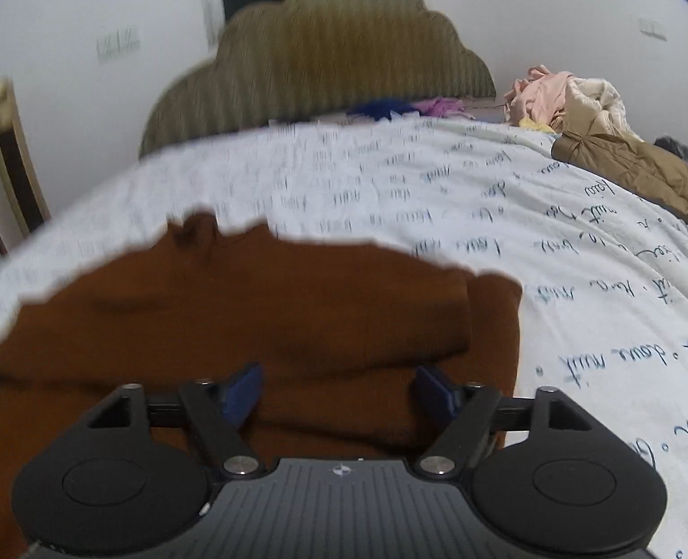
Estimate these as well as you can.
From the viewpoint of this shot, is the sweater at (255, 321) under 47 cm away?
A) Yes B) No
A

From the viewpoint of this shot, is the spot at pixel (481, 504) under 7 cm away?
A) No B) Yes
B

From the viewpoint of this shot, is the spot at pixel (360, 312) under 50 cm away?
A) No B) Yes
B

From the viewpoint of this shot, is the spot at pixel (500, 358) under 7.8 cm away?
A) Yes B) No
B

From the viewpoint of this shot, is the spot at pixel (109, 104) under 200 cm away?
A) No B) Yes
B

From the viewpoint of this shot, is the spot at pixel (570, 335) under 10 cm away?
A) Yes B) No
B

